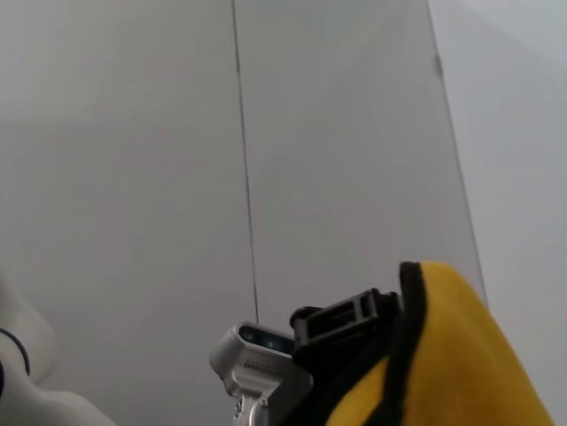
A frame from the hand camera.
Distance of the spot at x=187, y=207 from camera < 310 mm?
nope

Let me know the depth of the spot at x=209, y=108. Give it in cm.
84 cm

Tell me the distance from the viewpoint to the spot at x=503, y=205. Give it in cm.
91 cm

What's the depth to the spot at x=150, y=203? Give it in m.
0.77 m

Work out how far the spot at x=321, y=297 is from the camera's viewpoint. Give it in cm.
82 cm

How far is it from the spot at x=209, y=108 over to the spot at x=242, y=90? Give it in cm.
6 cm

